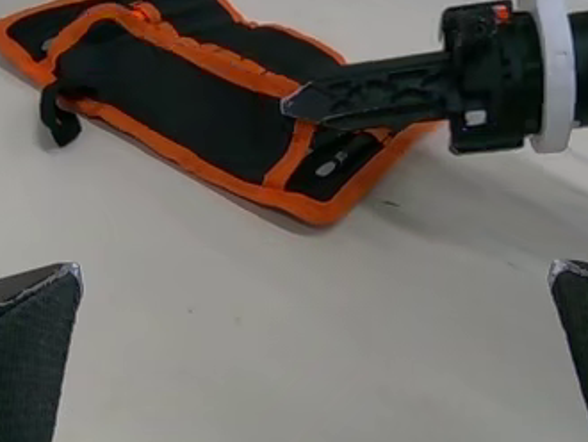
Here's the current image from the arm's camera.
Not the pixel distance, the real one: how far is pixel <321, 168> from pixel <170, 323>? Answer: Approx. 11.1cm.
What's the depth to pixel <245, 271>? Answer: Approx. 27.2cm.
Depth-wise, which is further back, pixel <170, 323> or pixel <70, 79>? Answer: Pixel <70, 79>.
Which is more close to camera, pixel <332, 318> or pixel <321, 168>? Answer: Pixel <332, 318>.
Identify the one closer to the camera: pixel <392, 350> or pixel <481, 227>. Answer: Pixel <392, 350>.
